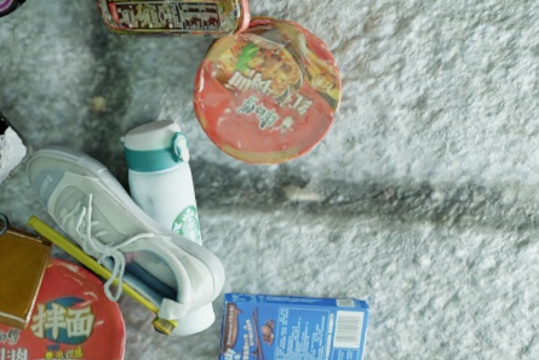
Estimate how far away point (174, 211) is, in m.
1.12
